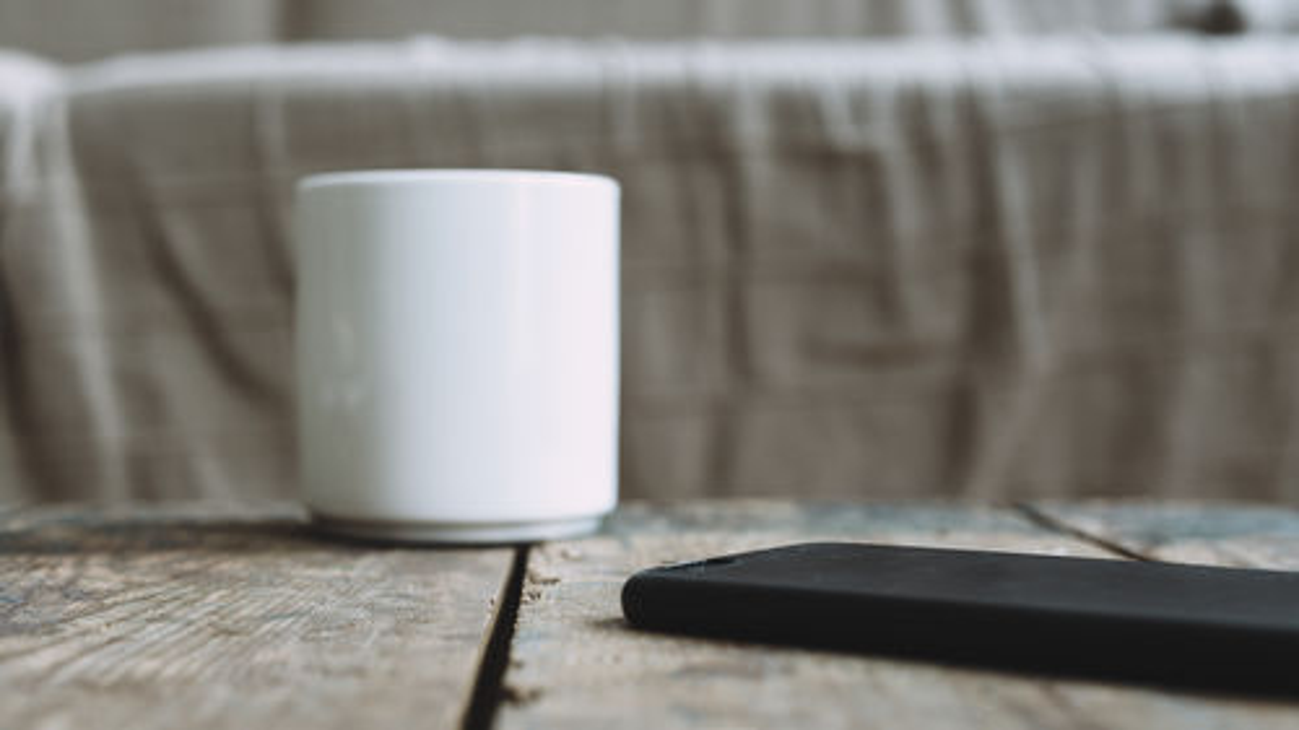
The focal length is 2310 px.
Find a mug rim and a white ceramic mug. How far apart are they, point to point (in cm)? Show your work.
Mug rim: pixel (450, 177), depth ~ 58.3 cm
White ceramic mug: pixel (458, 352), depth ~ 58.6 cm
Offset across the image ~ 4.4 cm
Depth offset = 58.6 - 58.3 = 0.3 cm
Distance = sqrt(offset across the image**2 + depth offset**2) = sqrt(4.4**2 + 0.3**2) = 4.4 cm
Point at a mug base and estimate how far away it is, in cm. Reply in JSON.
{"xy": [455, 531], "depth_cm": 58.8}
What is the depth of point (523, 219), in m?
0.59
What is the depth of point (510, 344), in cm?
58.8
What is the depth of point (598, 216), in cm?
60.2
